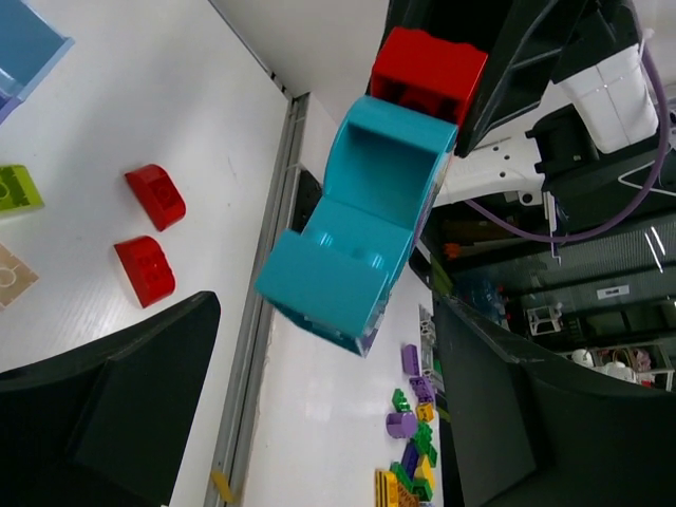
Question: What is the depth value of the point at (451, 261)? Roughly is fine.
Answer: 423 centimetres

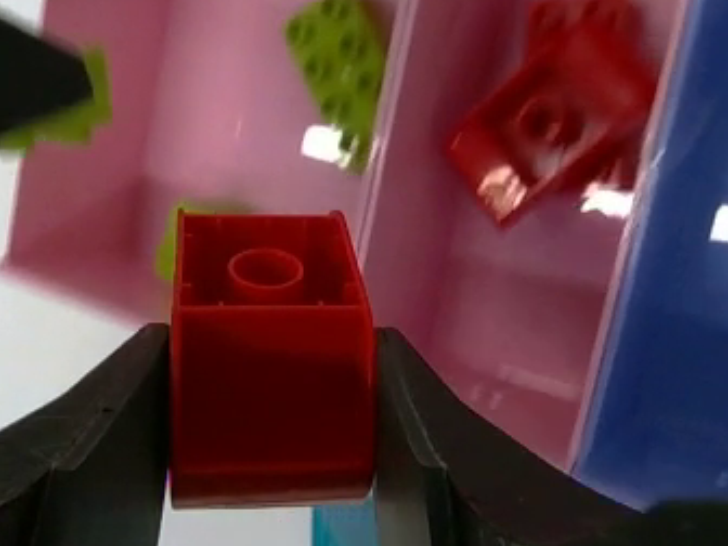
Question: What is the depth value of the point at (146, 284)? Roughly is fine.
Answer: 34 centimetres

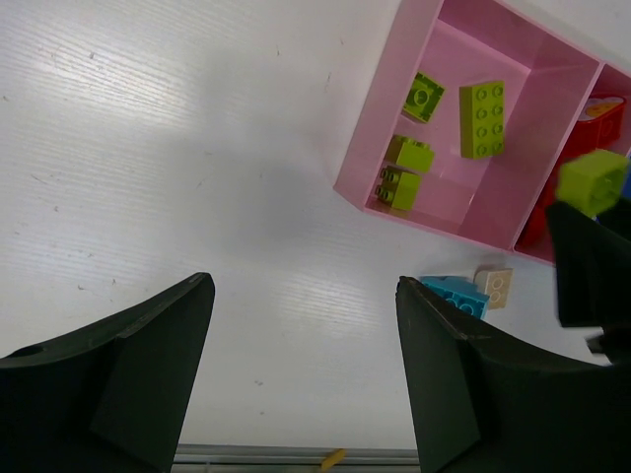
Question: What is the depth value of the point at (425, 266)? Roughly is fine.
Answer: 40 centimetres

